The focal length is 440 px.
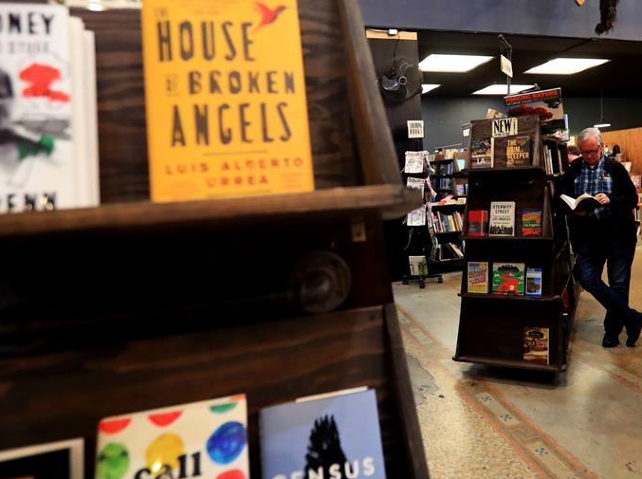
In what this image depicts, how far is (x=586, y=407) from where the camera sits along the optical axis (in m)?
2.54

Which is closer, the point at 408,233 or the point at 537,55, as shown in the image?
the point at 408,233

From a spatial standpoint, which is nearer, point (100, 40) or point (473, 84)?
point (100, 40)

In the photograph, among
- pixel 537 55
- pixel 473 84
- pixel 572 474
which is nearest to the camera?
pixel 572 474

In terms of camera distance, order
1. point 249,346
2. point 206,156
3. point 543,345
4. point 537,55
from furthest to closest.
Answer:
point 537,55 → point 543,345 → point 249,346 → point 206,156

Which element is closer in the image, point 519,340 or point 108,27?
point 108,27

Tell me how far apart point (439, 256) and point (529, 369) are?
323 cm

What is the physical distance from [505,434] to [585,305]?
2783 millimetres

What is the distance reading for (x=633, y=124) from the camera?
11.5 m

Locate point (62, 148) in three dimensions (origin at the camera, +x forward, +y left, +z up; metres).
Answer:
(0.55, 0.31, 0.11)

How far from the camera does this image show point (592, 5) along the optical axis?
16.6 ft

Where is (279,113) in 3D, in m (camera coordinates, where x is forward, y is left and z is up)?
(0.60, 0.06, 0.18)

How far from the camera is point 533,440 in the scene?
2278 mm

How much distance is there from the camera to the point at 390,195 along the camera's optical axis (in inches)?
18.9

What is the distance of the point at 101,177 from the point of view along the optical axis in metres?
0.64

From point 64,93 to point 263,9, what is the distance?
282 mm

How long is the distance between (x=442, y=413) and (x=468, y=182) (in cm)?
148

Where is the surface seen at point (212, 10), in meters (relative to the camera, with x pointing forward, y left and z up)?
(0.59, 0.15, 0.31)

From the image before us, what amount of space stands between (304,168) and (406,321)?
3.85 metres

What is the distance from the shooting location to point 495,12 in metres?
4.82

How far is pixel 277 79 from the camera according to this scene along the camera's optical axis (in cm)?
61

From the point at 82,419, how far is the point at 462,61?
739cm

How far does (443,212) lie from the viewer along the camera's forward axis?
6.49 meters
